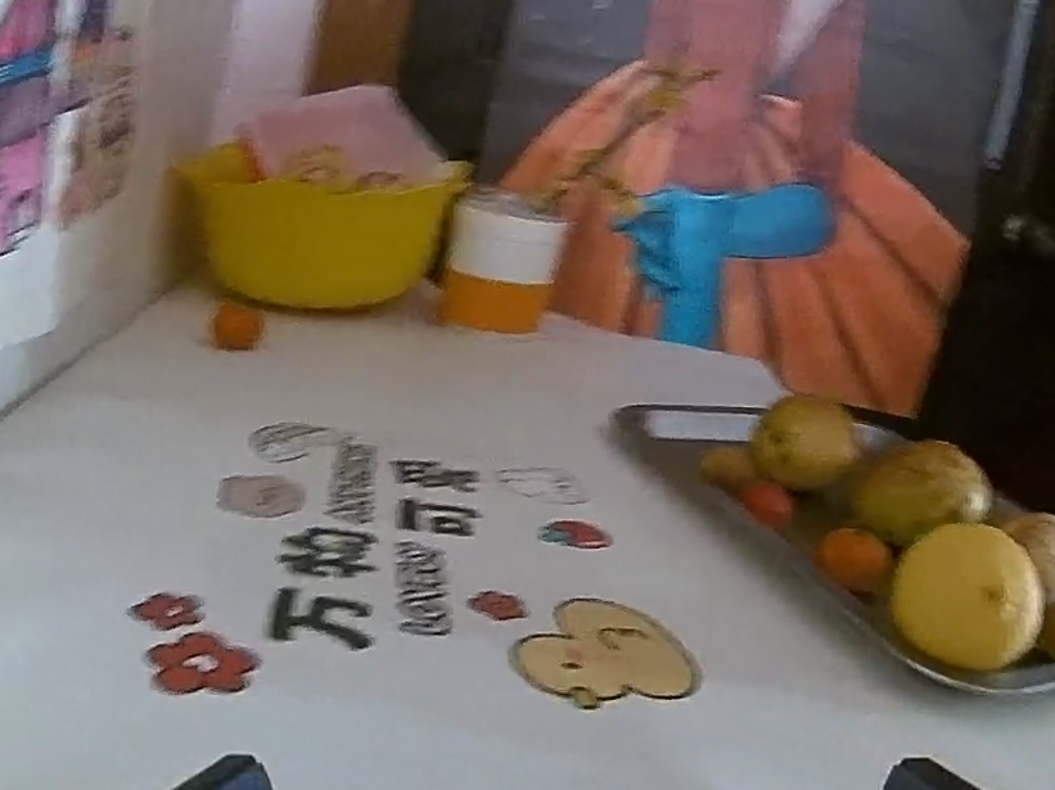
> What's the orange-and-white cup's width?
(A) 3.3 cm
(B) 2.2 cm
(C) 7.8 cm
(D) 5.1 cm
(C) 7.8 cm
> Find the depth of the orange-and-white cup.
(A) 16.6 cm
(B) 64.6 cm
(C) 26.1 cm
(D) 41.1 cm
(B) 64.6 cm
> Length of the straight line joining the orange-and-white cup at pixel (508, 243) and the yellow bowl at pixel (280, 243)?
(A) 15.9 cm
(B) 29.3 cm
(A) 15.9 cm
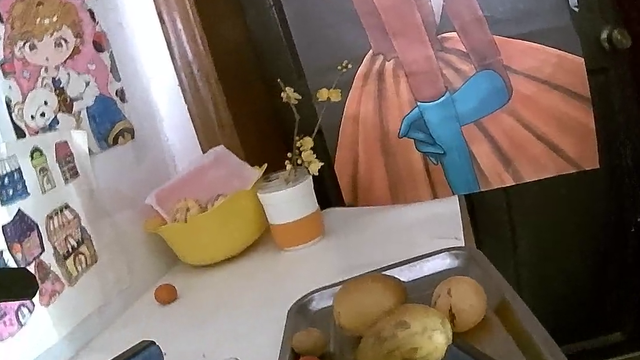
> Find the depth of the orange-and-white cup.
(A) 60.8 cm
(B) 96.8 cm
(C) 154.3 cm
(A) 60.8 cm
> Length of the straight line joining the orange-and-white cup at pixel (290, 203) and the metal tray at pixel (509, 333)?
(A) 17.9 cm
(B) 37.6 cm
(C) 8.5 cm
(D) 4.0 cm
(B) 37.6 cm
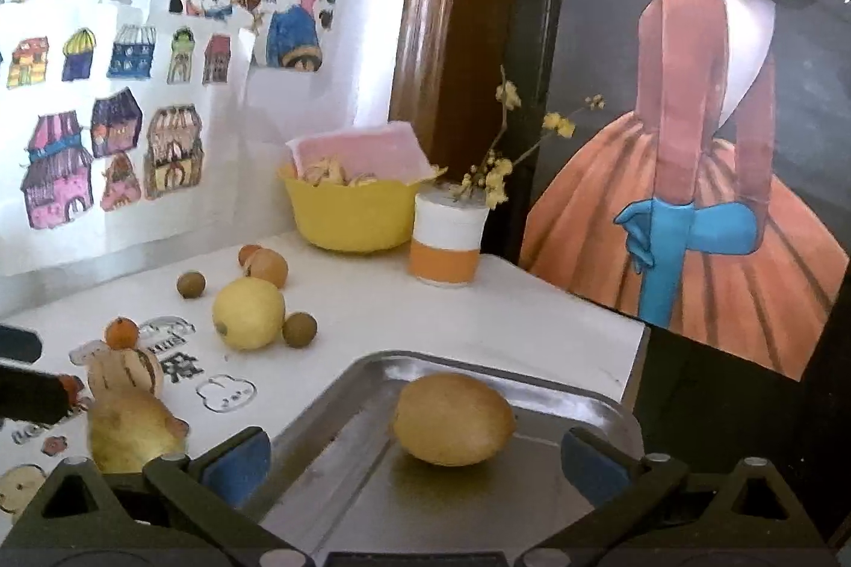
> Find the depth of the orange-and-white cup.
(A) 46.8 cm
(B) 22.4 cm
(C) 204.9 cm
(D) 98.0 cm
(A) 46.8 cm
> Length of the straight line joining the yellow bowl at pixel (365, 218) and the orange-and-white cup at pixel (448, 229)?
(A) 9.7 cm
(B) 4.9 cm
(A) 9.7 cm
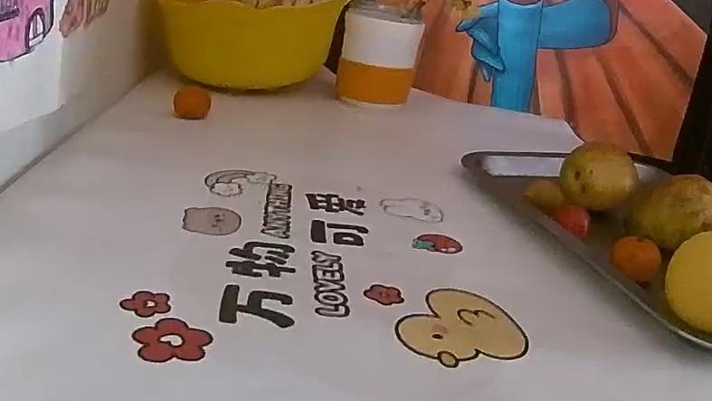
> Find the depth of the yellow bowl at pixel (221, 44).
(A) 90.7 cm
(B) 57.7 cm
(B) 57.7 cm
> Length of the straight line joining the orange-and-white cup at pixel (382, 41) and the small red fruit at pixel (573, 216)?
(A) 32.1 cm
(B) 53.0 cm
(A) 32.1 cm
